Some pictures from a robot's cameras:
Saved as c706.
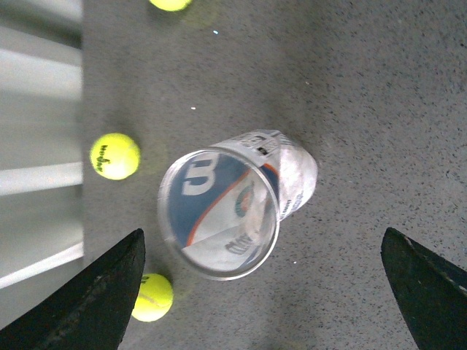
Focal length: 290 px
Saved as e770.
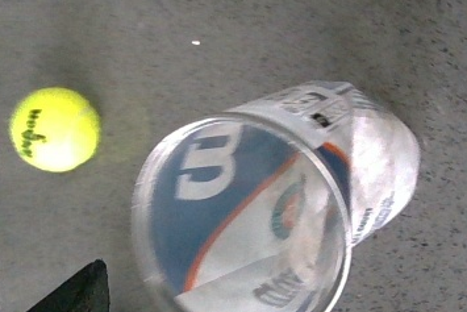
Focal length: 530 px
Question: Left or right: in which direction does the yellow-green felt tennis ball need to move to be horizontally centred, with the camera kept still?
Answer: right

